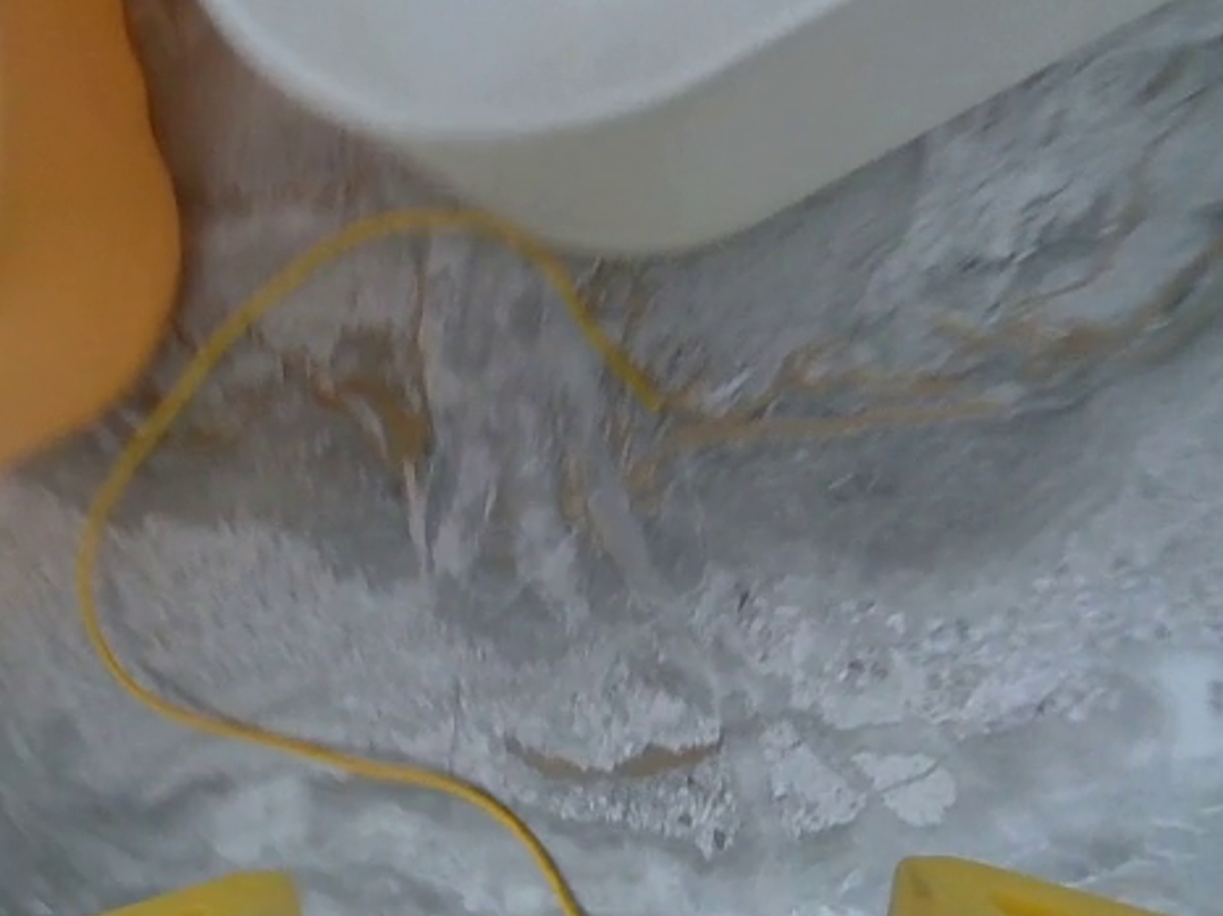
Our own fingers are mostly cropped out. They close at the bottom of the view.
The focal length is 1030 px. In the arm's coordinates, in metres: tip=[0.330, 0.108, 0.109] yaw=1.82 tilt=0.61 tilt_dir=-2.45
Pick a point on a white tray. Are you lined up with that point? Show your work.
White tray: pixel (652, 11)
Going straight down, the gripper lands at: (740, 777)
Gap right in the image: about -0.010 m
Gap up in the image: about 0.139 m
Image right, in the arm's axes = (cos(yaw), sin(yaw)) = (cos(1.82), sin(1.82)) = (-0.247, 0.969)
Image up, in the arm's axes = (-sin(yaw), cos(yaw)) = (-0.969, -0.247)
Move = gap right * image right + gap up * image up = -0.010 * (-0.247, 0.969) + 0.139 * (-0.969, -0.247) = (-0.132, -0.044) m
New position = tip + move = (0.330, 0.108) + (-0.132, -0.044) = (0.198, 0.064) m
Distance to move = sqrt((-0.132)^2 + (-0.044)^2) = 0.139 m
Lined up (within 0.02 m)? 0.139 >= 0.02, so no
